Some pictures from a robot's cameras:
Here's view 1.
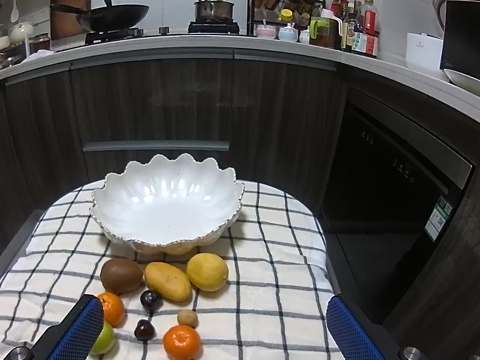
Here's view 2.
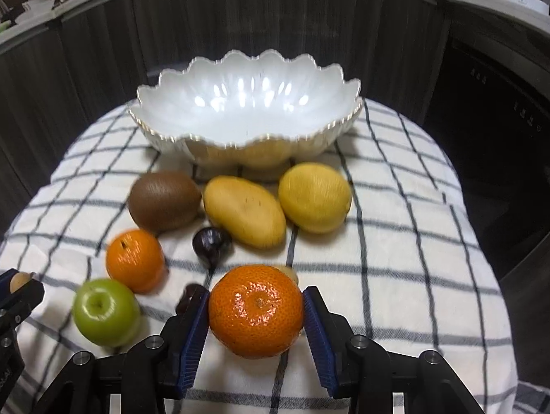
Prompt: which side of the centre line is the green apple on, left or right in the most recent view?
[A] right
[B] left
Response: B

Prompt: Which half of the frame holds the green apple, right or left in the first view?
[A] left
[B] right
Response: A

